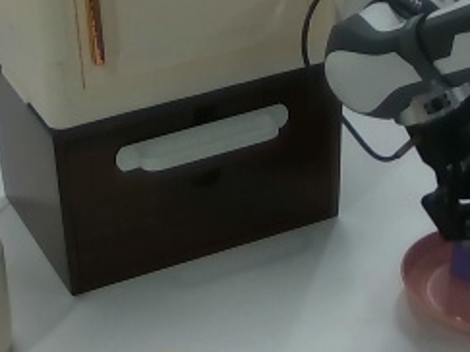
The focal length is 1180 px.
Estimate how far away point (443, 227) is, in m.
1.226
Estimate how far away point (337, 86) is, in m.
1.083
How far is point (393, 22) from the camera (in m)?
1.049
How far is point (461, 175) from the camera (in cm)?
121.9
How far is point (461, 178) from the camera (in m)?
1.218
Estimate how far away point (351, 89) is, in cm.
107.0
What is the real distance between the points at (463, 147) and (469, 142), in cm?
0.8
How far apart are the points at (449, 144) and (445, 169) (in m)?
0.029
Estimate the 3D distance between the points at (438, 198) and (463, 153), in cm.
5.1
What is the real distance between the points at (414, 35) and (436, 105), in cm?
20.5
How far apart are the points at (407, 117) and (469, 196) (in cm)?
11.2
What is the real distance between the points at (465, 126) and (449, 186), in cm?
6.5
